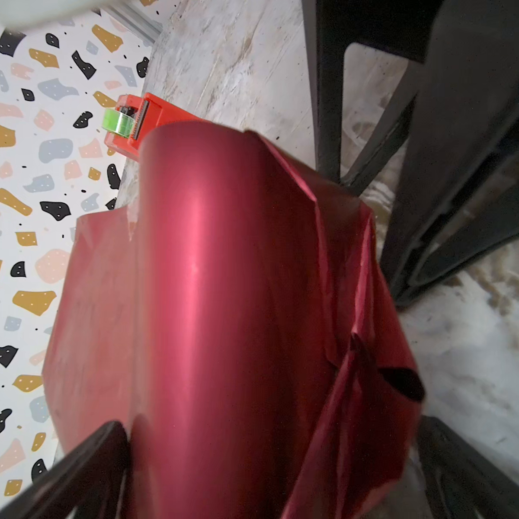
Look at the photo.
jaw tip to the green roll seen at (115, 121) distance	323 millimetres
